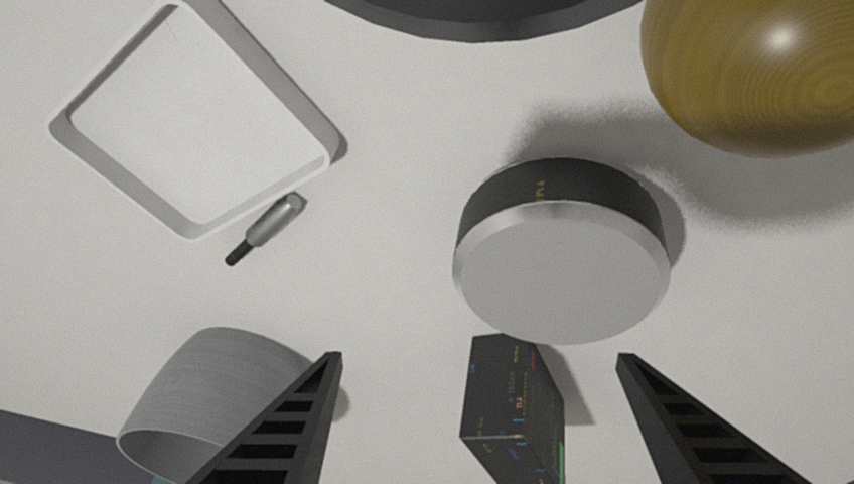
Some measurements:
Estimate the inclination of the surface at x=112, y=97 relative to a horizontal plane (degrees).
about 0 deg
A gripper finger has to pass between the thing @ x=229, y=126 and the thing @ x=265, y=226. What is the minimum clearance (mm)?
about 4 millimetres
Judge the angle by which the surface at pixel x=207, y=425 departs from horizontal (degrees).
about 90 deg
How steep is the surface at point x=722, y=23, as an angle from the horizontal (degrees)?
about 50 deg
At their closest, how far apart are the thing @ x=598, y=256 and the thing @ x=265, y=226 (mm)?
about 74 millimetres
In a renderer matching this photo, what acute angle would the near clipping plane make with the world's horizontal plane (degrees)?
about 47 deg
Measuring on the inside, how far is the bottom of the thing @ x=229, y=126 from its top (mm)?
about 11 millimetres
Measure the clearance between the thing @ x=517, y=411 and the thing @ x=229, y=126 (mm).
about 136 millimetres
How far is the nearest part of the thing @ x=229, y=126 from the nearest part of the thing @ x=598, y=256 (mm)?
about 59 millimetres
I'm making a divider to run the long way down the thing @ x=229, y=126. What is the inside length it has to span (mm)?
about 103 millimetres
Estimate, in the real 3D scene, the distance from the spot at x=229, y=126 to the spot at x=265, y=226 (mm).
about 50 millimetres
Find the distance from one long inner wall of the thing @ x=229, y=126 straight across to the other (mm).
about 77 millimetres
